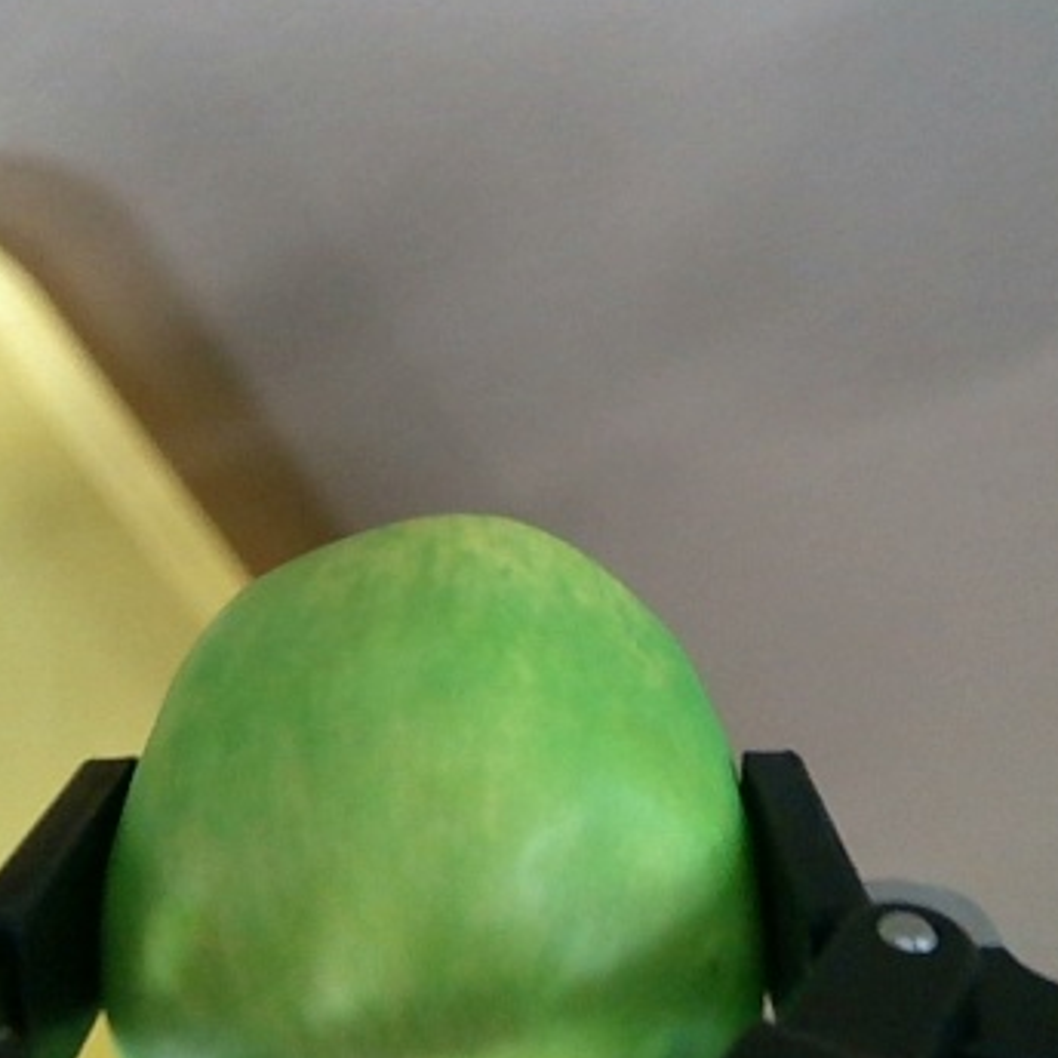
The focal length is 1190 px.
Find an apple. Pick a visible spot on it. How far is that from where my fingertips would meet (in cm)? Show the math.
Where the fingertips would meet: at (442, 791), depth ≈ 16.4 cm
Apple: at (429, 853), depth ≈ 11.8 cm
Forward = object depth - fingertip depth = 11.8 - 16.4 = -4.6 cm
Right of the fingertips ≈ 0.2 cm
Down from the fingertips ≈ -1.1 cm
Total distance = √(forward² + right² + down²) = √((-4.6)² + 0.2² + (-1.1)²) = 4.7 cm
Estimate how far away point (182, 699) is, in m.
0.144
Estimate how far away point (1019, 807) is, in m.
0.350
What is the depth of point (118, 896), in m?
0.130
